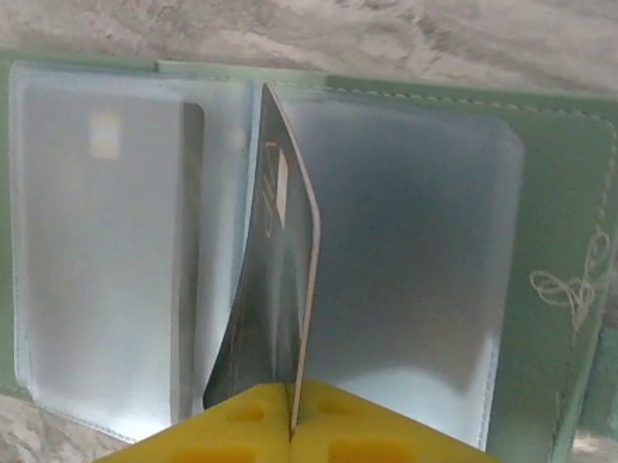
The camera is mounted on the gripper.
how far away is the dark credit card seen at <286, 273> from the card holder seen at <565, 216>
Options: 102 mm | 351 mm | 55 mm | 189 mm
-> 55 mm
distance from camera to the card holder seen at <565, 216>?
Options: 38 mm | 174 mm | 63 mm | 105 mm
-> 105 mm
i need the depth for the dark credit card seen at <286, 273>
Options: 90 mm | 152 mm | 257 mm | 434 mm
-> 90 mm
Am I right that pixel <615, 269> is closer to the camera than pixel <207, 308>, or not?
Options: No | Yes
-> Yes
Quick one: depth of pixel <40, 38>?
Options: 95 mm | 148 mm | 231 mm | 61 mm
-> 148 mm
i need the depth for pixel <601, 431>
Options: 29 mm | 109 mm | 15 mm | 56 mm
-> 109 mm
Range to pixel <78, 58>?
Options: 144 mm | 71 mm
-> 144 mm
